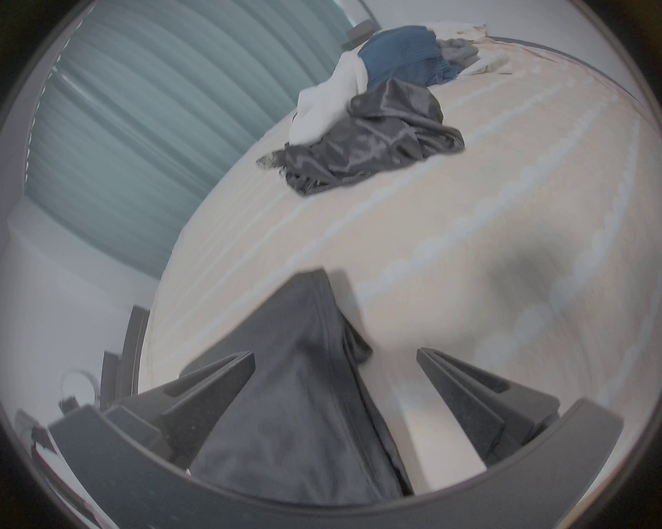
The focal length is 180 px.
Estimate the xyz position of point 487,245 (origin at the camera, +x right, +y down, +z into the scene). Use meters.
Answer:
(0.102, -0.013, 0.093)

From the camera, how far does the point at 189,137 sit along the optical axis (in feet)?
3.084

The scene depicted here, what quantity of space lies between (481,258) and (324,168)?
0.178m

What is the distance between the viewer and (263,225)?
273 millimetres

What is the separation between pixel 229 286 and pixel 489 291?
0.305 m

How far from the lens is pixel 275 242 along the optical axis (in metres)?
0.228

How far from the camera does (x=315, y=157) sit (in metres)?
0.197

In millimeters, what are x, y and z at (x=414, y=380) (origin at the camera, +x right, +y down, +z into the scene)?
(49, 67, 87)

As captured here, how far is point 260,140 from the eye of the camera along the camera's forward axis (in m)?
0.831

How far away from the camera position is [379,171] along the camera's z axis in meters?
0.177

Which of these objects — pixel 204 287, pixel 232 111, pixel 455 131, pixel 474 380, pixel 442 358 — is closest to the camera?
pixel 474 380

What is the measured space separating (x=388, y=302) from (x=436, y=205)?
86 millimetres

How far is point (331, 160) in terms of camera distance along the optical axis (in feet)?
0.625

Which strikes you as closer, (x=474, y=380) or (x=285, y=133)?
(x=474, y=380)

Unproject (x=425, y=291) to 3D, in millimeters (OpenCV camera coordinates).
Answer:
(61, 17, 106)

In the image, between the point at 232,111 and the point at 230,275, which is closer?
the point at 230,275

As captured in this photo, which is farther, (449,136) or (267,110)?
(267,110)

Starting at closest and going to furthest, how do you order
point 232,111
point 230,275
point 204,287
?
1. point 230,275
2. point 204,287
3. point 232,111

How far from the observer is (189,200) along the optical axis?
4.293 feet

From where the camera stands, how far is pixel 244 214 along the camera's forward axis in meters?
0.353

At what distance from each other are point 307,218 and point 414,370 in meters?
0.186

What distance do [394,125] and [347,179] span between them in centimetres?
7.4

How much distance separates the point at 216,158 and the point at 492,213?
65.77 inches
